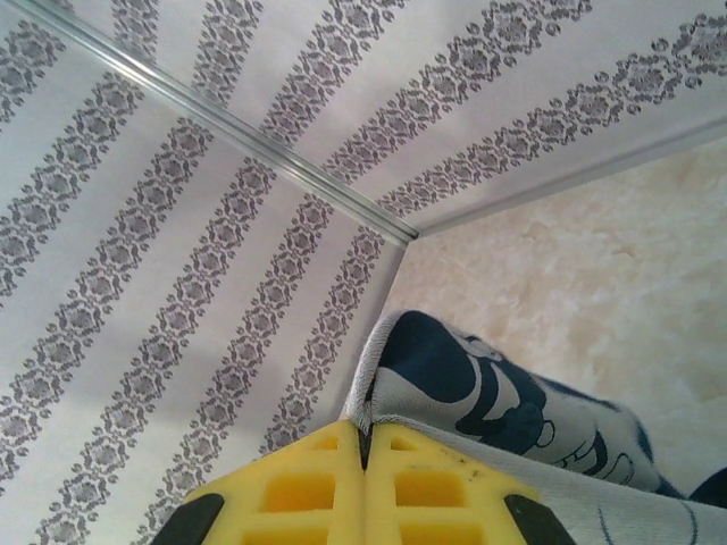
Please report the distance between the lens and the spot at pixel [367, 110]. Approx. 67.1 cm
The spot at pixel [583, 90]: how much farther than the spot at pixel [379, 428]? Approx. 40.4 cm
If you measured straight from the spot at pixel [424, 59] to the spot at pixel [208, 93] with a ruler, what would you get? Approx. 43.9 cm
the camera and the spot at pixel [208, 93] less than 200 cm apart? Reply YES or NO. YES
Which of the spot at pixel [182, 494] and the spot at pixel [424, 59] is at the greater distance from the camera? The spot at pixel [182, 494]
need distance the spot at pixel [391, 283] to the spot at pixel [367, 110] Approx. 38.8 cm
